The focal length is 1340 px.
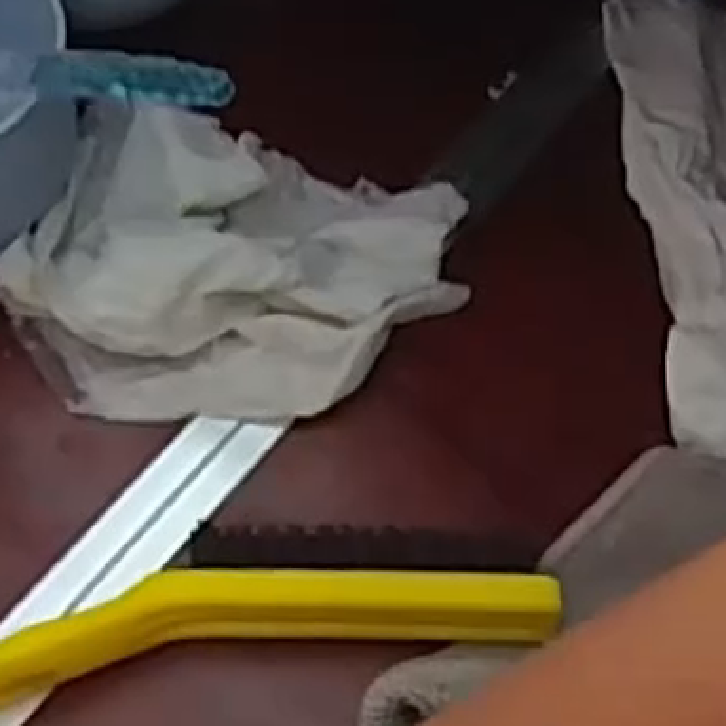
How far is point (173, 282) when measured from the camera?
36.9cm

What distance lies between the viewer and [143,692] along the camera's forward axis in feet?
1.10

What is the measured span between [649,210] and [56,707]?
0.751 ft

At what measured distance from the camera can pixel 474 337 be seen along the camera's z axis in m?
0.40

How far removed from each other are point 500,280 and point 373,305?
0.05 metres

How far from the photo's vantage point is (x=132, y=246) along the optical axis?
0.38m

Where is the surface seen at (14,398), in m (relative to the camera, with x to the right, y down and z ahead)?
(-0.100, 0.010, 0.382)

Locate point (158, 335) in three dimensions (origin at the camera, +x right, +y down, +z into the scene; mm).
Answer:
(-57, -8, 373)

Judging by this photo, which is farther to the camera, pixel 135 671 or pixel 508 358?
pixel 508 358

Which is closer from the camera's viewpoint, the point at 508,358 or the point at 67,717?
the point at 67,717

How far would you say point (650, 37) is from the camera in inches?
16.57

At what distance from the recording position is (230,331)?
0.39 m

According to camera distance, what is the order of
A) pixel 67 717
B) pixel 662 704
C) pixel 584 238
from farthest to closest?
pixel 584 238, pixel 67 717, pixel 662 704

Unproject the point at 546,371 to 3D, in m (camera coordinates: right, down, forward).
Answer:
(0.052, 0.002, 0.385)

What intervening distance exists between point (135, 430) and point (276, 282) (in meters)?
0.06

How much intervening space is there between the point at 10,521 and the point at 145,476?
0.124ft

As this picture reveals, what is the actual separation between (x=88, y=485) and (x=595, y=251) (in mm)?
169

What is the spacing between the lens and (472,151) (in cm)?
44.0

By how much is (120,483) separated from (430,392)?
0.09 meters

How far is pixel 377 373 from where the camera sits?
0.39m

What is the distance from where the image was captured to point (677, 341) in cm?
37.6

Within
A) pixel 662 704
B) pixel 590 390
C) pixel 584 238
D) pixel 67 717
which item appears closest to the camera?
pixel 662 704

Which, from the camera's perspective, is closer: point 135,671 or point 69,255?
point 135,671
